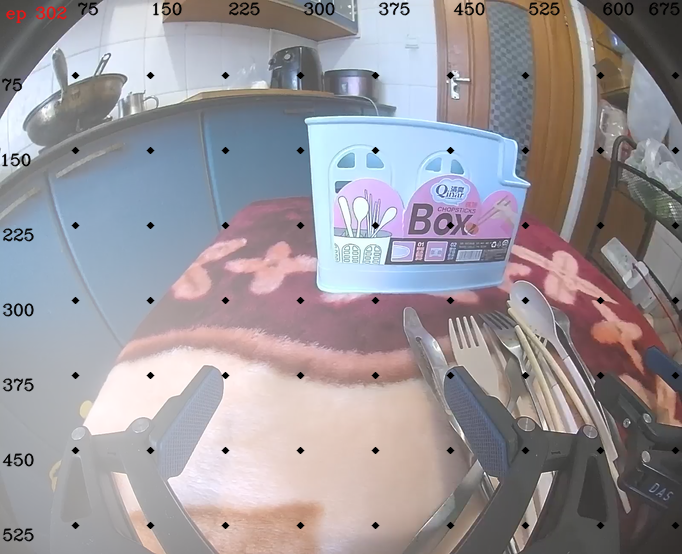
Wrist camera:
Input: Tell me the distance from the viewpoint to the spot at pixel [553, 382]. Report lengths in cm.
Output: 12.1
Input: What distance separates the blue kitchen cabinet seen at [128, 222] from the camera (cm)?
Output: 40.9
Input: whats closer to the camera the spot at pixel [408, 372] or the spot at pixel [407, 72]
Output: spot at pixel [408, 372]
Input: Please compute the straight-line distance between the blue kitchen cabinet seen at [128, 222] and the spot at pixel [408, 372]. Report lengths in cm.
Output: 57.7
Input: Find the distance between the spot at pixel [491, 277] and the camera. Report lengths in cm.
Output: 22.3
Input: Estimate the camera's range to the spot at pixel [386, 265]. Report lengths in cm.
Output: 20.8
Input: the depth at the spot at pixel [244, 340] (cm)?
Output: 16.7
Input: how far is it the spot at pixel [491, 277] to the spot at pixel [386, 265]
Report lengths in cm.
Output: 11.1
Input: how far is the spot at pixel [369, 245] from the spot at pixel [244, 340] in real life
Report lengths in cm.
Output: 11.5
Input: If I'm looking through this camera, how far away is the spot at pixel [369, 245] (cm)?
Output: 19.8
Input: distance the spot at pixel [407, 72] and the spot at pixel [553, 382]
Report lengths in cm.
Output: 167.6
